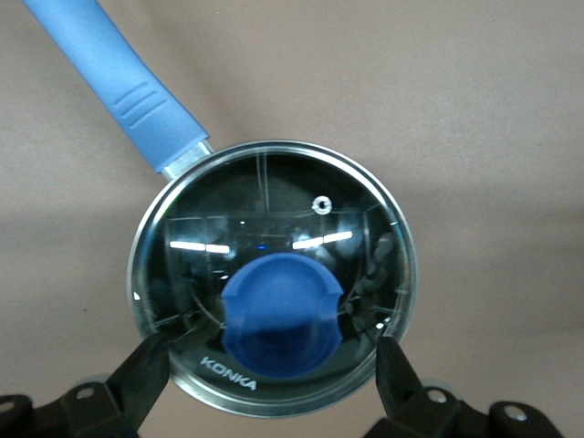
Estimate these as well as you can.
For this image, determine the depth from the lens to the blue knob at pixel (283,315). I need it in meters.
Depth: 0.170 m.
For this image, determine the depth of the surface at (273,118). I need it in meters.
Depth: 0.282 m.
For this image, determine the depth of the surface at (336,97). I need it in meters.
Depth: 0.285 m.
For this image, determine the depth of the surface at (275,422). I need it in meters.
Depth: 0.315 m.
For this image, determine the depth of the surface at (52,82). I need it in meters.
Depth: 0.265 m.
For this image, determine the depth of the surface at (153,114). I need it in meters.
Depth: 0.193 m.
